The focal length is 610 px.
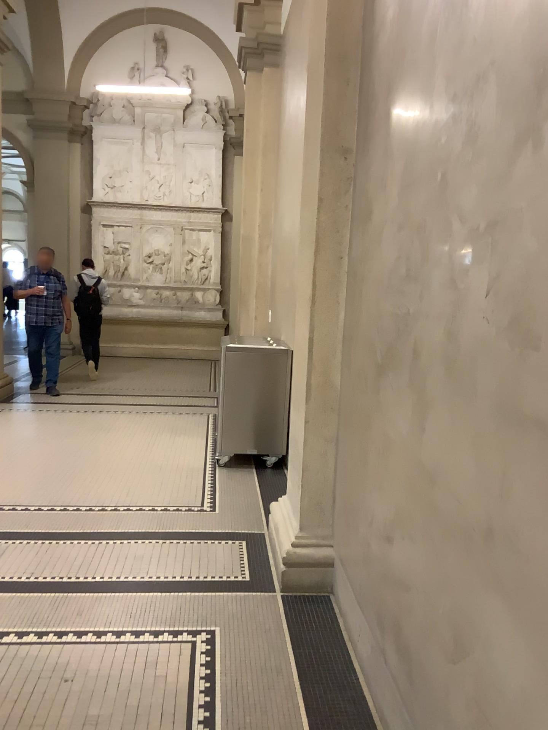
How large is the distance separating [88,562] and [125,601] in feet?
1.59

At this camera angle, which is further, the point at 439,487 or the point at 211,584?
the point at 211,584

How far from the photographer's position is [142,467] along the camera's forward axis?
15.4 feet

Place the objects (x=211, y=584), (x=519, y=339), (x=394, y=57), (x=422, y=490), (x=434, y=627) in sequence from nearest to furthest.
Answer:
1. (x=519, y=339)
2. (x=434, y=627)
3. (x=422, y=490)
4. (x=394, y=57)
5. (x=211, y=584)

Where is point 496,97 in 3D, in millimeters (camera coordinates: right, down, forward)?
(512, -616, 1409)

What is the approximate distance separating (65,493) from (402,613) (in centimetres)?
285

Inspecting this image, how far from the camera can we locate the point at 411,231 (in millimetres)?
2010

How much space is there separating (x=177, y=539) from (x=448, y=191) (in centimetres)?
264

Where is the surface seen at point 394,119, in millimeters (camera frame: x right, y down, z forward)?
(432, -885, 2215)

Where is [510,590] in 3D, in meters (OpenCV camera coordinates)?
(0.49, 0.47, 1.27)

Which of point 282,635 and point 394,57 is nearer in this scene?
point 394,57

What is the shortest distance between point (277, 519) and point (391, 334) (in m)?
1.61

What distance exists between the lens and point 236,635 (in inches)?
103

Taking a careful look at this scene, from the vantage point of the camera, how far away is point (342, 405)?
3.04 m

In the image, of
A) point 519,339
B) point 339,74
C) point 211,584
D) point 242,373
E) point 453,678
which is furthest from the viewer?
point 242,373

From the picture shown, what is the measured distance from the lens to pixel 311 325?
3.00 metres

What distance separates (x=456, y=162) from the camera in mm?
1642

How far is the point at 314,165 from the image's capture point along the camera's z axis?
2898 mm

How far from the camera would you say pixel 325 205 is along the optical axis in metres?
2.89

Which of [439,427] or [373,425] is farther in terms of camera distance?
[373,425]

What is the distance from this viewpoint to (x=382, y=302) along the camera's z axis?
2.32 m

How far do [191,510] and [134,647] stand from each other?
1.52 meters

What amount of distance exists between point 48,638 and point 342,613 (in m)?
1.27
